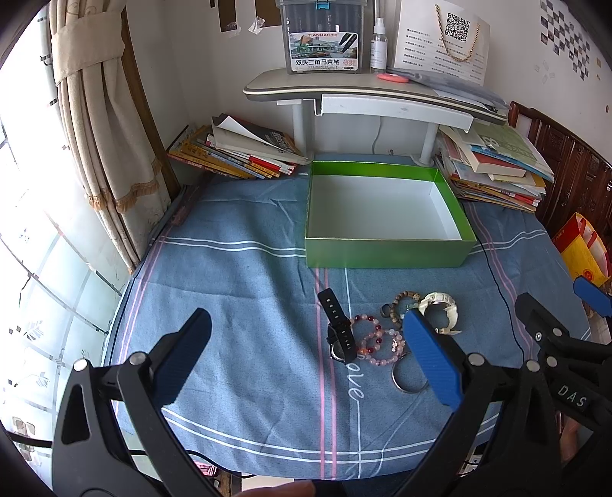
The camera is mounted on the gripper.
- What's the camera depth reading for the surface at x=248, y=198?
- I'd estimate 49.9 centimetres.
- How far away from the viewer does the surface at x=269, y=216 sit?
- I'd say 46.1 centimetres.
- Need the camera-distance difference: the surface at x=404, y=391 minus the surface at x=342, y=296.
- Just about -10.3 centimetres.
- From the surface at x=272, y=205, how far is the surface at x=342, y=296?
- I'd say 24.3 centimetres.
